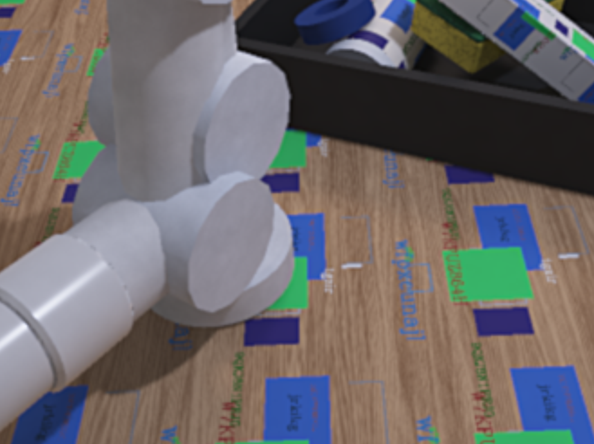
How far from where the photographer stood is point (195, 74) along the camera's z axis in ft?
1.676

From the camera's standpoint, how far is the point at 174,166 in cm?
53.2

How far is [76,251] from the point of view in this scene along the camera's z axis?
20.15 inches

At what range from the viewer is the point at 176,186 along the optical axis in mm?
539

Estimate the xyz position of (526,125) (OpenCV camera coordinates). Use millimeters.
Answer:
(171, -72, 690)

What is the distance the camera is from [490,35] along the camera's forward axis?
729 millimetres

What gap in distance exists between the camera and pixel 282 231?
64.8 cm

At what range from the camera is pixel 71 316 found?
49.4 centimetres

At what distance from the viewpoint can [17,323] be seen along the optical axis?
48.2cm

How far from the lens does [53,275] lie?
0.499 m
